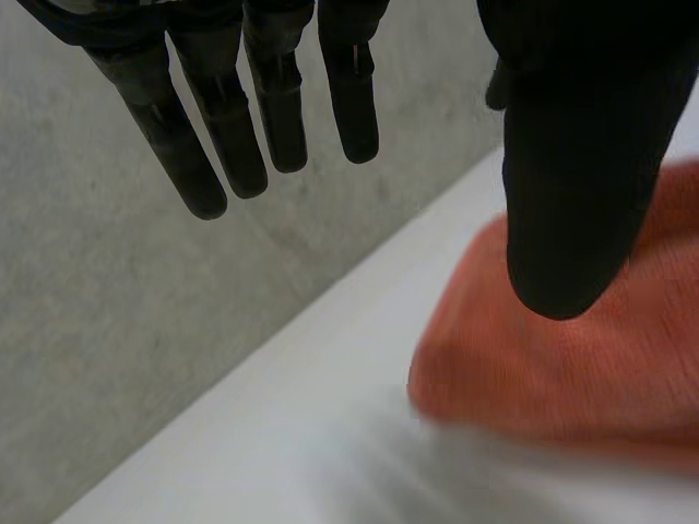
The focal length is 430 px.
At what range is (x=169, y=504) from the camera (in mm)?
402

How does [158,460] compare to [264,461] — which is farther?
[158,460]

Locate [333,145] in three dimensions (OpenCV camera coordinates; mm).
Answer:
(-27, -192, 687)

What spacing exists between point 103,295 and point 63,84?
0.888 ft

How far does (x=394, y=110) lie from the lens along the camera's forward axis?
0.73 metres

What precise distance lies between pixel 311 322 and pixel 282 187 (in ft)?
0.70

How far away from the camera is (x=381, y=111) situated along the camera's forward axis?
719 mm

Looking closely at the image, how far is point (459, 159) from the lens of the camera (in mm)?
789

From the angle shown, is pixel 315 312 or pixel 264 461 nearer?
pixel 264 461

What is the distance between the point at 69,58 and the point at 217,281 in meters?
0.34

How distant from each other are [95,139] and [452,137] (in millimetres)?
570

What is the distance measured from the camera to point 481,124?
2.643ft

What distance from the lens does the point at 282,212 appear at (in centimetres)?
65.8

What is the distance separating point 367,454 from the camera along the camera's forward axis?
0.30 m

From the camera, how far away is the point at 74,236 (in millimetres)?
547

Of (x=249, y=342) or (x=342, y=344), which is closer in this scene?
(x=342, y=344)

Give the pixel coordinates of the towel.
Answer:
[568,360]

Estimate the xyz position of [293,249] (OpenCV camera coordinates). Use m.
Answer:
(-0.089, -0.025, 0.667)
